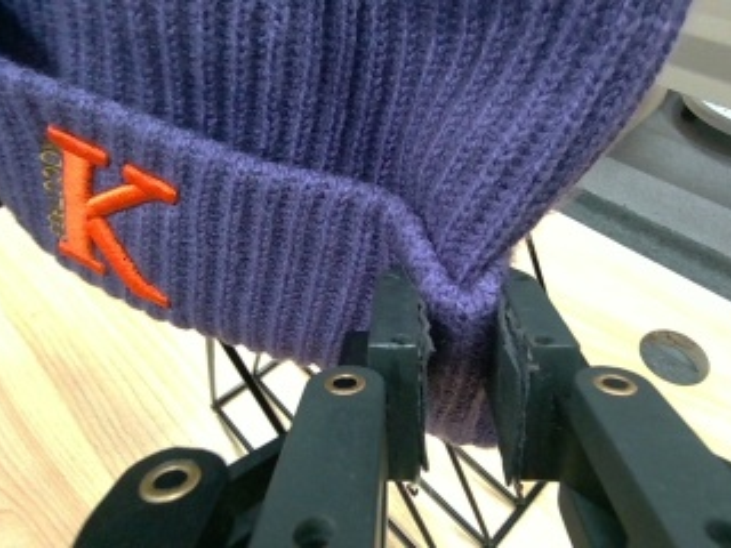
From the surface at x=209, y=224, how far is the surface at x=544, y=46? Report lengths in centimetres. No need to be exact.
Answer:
8
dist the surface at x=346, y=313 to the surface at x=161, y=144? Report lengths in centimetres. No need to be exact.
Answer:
6
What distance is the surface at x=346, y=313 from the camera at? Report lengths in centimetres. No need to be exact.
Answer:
11
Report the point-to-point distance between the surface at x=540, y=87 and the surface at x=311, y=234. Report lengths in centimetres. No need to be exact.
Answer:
5
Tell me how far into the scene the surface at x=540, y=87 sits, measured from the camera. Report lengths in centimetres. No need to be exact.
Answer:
7
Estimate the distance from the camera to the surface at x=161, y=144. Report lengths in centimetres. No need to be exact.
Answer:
12
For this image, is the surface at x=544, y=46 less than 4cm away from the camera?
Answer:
no
